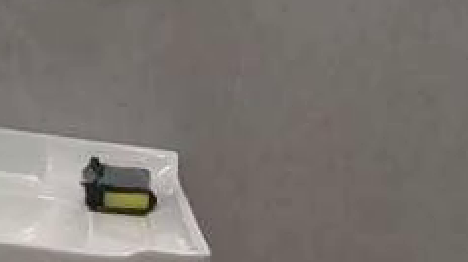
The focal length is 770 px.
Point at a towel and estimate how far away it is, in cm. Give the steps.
Pixel: (119, 189)
Edge pixels: (83, 184), (154, 190)
Size in the image = sqrt((154 - 83)^2 + (190 - 184)^2) = 71 px
True size ≈ 10.2 cm
Distance = focal length * true size / size in the image = 770 * 10.2 / 71 = 110.6 cm
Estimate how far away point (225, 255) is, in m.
1.318
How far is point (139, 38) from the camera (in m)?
1.225
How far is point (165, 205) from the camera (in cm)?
108.9
